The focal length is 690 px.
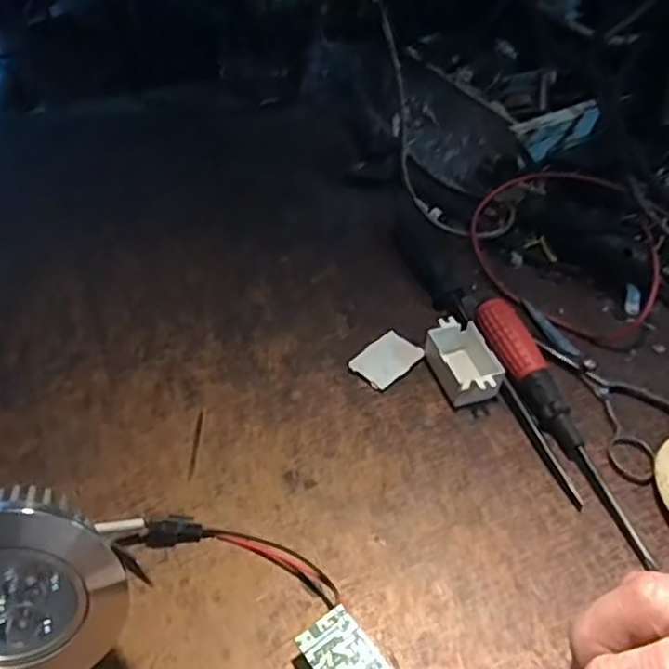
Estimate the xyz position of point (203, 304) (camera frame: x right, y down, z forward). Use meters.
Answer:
(-0.080, -0.018, 0.420)

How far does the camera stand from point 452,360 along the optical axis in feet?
1.33

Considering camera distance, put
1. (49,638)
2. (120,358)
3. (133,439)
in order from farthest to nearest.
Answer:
(120,358), (133,439), (49,638)

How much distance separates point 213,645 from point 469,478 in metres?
0.14

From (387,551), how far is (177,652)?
0.10m

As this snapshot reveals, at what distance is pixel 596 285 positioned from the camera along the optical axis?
17.47 inches

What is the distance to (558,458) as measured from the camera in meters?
0.36

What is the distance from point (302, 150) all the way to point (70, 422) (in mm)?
298

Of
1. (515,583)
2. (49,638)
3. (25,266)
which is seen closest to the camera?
(49,638)

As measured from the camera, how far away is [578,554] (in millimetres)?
318

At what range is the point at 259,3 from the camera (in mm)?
509

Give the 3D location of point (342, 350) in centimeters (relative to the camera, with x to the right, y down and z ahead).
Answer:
(0.5, 0.9, 39.7)

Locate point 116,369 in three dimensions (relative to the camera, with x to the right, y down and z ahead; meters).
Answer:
(-0.121, 0.019, 0.380)

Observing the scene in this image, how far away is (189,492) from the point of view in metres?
0.33

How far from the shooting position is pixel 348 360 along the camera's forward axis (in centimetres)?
39.2

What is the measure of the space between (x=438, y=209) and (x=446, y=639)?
0.981 feet

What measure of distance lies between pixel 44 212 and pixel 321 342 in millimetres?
225

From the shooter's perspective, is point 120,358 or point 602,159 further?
point 602,159

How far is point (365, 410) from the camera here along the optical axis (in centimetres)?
37.0

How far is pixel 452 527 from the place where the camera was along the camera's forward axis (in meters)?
0.32

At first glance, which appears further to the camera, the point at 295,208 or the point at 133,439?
the point at 295,208

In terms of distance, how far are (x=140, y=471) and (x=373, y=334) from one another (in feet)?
0.51

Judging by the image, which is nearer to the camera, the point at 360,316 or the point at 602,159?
the point at 360,316
